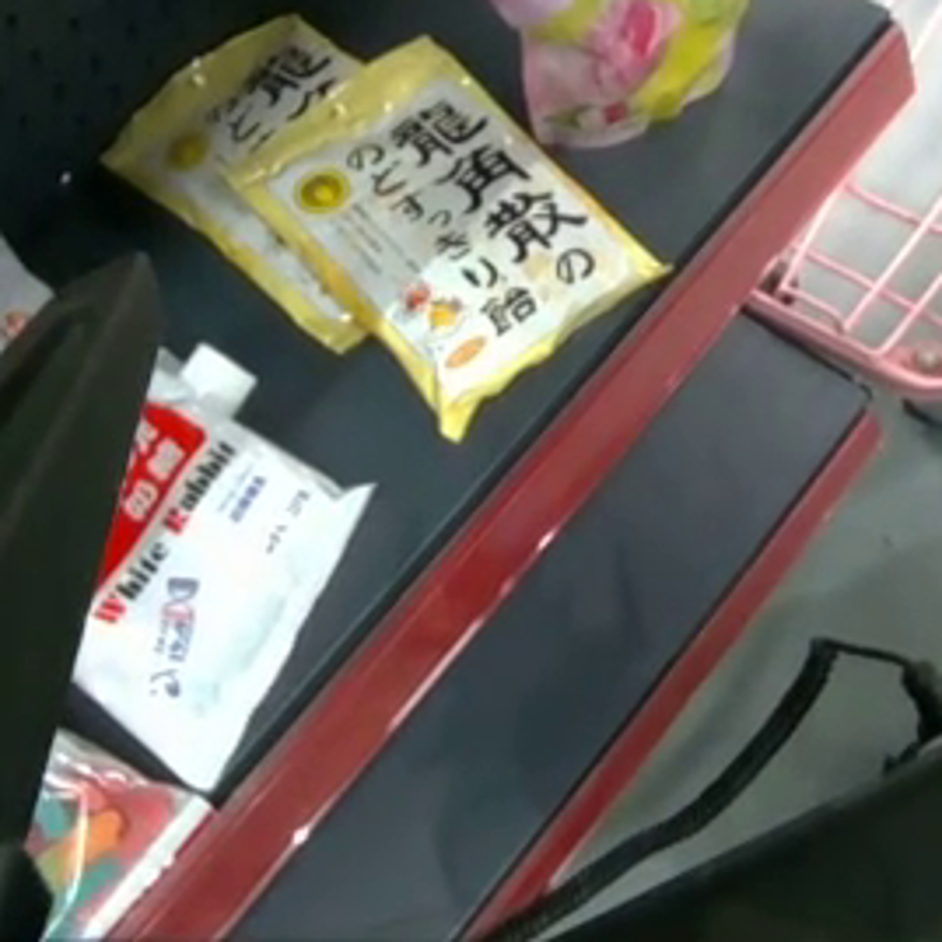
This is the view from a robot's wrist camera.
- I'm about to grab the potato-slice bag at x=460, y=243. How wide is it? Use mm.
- 119 mm
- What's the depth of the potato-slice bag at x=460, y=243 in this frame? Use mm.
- 534 mm
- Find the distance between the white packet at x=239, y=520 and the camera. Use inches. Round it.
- 19 in
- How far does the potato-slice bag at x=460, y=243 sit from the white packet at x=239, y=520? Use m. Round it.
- 0.16 m
